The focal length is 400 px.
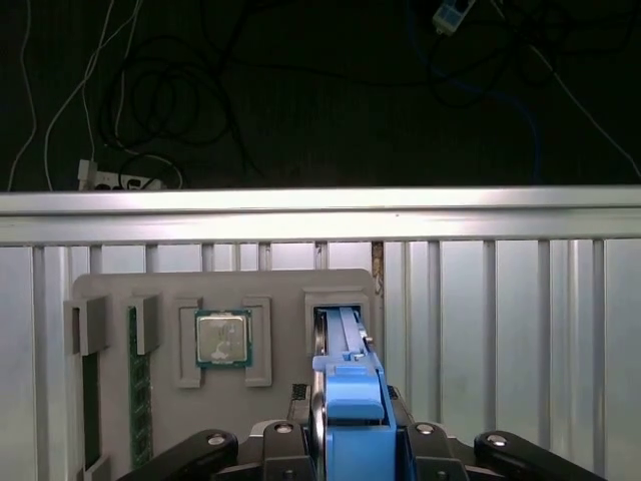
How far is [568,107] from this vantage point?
3.689ft

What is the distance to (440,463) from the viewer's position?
0.313 feet

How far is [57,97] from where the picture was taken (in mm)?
1113

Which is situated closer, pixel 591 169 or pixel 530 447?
pixel 530 447

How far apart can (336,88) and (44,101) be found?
2.720ft

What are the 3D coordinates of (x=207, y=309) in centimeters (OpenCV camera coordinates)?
(-7.6, 4.3, 26.6)

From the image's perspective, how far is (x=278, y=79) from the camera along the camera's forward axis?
3.629ft

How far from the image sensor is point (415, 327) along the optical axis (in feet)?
0.927

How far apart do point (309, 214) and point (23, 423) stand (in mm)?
251

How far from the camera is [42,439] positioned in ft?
0.914

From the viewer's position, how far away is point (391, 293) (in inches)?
11.11

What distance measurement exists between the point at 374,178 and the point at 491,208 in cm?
85.0

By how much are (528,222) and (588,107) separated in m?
1.114

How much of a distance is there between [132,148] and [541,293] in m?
1.120

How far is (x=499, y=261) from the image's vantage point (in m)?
0.283

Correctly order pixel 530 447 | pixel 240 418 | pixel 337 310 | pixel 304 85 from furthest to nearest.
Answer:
pixel 304 85, pixel 240 418, pixel 337 310, pixel 530 447

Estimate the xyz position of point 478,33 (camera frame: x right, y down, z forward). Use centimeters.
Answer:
(44.8, -60.2, 111.2)

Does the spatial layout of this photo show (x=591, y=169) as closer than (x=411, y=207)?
No

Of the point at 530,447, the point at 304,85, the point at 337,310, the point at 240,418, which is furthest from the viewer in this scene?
the point at 304,85

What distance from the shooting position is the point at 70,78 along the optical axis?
111.2 cm

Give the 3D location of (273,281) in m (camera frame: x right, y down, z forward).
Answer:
(-0.032, 0.024, 0.272)

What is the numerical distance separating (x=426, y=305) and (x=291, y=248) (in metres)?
0.104

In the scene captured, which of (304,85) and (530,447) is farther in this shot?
(304,85)
